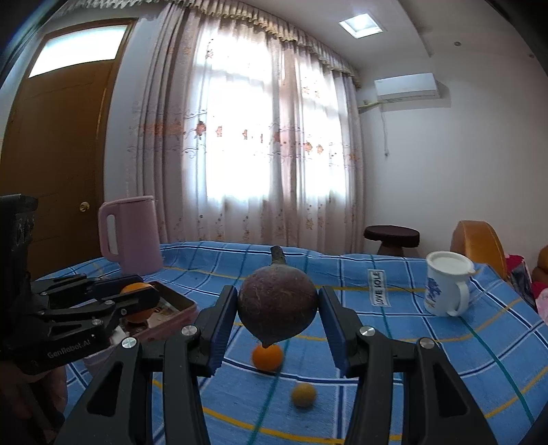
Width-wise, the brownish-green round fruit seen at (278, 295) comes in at 44 millimeters.
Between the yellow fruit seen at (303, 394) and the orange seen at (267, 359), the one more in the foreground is the yellow fruit.
